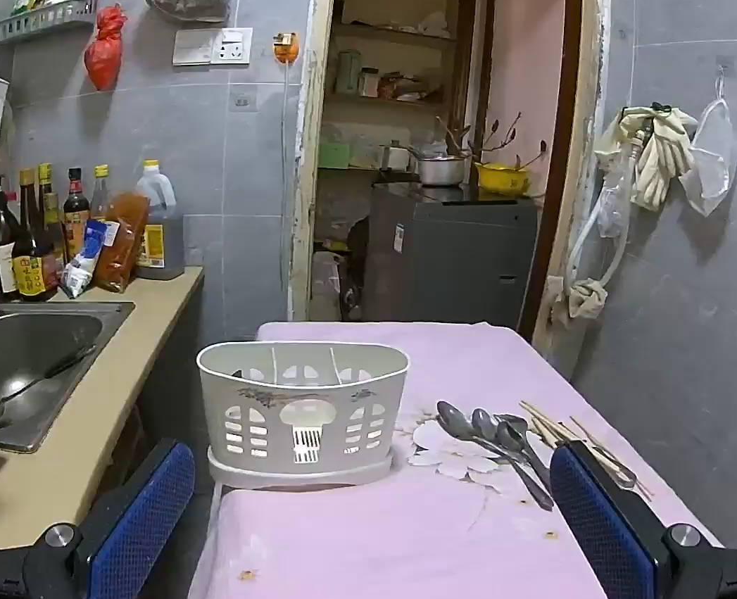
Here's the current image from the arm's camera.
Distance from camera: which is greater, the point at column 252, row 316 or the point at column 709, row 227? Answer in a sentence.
Between the point at column 252, row 316 and the point at column 709, row 227, the more distant from the lens is the point at column 252, row 316.
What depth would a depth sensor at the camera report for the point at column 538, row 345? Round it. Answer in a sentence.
Measured from the camera, the point at column 538, row 345 is 1.23 meters away.
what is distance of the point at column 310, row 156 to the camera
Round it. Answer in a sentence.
The distance from the camera to the point at column 310, row 156 is 0.92 meters.
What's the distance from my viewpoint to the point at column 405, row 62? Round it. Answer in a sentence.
The point at column 405, row 62 lies at roughly 2.07 meters from the camera.
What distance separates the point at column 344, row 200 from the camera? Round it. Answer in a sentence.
By my estimate, the point at column 344, row 200 is 2.21 meters from the camera.
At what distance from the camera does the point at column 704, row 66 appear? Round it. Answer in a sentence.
The camera is separated from the point at column 704, row 66 by 0.66 meters.
